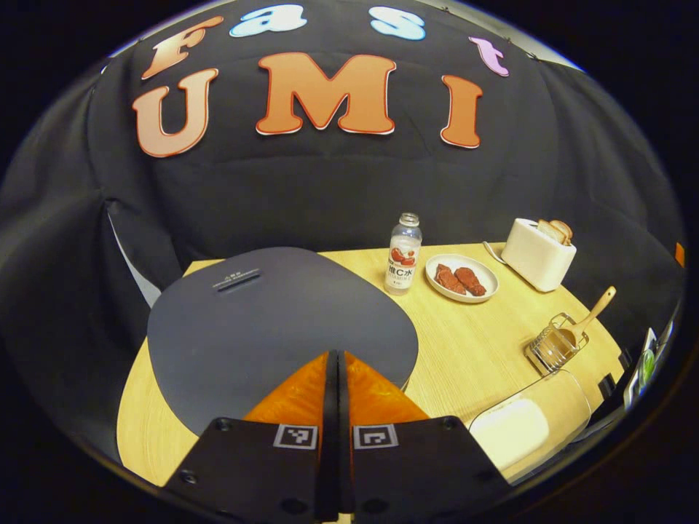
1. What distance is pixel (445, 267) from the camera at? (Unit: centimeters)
61.5 cm
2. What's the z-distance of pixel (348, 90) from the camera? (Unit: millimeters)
444 mm
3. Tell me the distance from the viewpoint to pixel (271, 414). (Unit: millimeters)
74 mm
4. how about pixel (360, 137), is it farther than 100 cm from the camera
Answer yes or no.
no
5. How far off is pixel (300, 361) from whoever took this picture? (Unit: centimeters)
13.8 cm
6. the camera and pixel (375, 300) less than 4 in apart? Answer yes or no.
no
